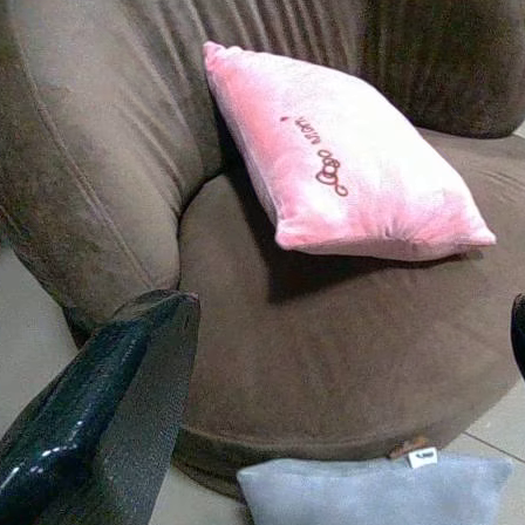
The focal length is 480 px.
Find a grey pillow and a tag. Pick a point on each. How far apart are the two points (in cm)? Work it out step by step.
Grey pillow: pixel (373, 505), depth ≈ 45.8 cm
Tag: pixel (425, 457), depth ≈ 48.2 cm
Offset across the image ≈ 6.7 cm
Depth offset = 48.2 − 45.8 = 2.4 cm
Straight-line distance = √(offset across the image² + depth offset²) = √(6.7² + 2.4²) = 7.1 cm
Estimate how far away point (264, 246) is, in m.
0.603
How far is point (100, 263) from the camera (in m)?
0.447
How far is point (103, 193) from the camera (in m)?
0.444
